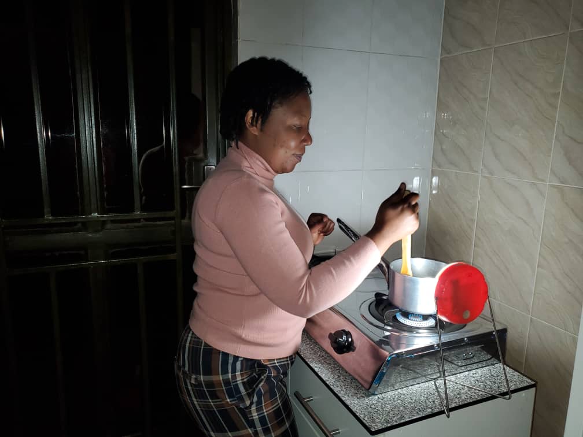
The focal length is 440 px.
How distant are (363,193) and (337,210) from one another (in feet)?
0.40

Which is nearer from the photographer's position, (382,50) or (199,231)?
(199,231)

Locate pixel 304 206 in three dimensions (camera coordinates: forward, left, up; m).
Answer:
(1.51, -0.05, 0.04)

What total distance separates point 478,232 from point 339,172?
0.51 meters

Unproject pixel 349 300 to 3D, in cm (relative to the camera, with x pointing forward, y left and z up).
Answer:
(116, -15, -22)

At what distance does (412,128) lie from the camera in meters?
1.63

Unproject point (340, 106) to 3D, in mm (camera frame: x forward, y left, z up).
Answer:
(1494, -168, 386)

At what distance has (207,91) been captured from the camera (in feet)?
4.63

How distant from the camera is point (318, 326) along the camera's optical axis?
1.13 meters

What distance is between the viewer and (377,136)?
5.18 feet

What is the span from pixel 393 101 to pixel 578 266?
0.80 metres

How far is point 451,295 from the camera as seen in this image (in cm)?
90

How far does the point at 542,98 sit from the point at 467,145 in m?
0.30

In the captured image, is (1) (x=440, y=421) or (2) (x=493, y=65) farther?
(2) (x=493, y=65)

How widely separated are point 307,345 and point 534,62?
3.35 ft

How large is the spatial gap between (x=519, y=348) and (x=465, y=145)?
27.0 inches

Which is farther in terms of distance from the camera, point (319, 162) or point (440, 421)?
point (319, 162)

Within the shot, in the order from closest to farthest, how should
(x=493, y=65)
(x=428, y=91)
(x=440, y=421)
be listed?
(x=440, y=421) < (x=493, y=65) < (x=428, y=91)

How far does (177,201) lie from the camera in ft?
4.75

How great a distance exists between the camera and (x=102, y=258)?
1.41 meters

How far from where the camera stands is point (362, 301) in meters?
1.16

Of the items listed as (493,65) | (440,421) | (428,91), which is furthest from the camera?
(428,91)

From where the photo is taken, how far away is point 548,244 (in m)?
1.24
